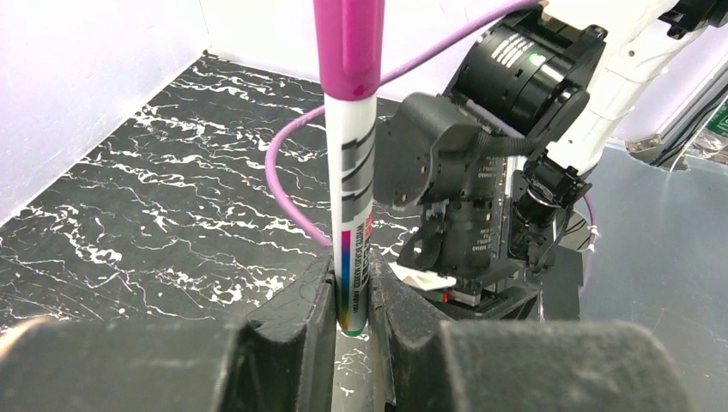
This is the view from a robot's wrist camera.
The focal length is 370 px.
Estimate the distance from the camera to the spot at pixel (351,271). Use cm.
~10.9 centimeters
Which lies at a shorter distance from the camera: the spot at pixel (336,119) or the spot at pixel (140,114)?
The spot at pixel (336,119)
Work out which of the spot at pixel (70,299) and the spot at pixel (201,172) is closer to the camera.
The spot at pixel (70,299)
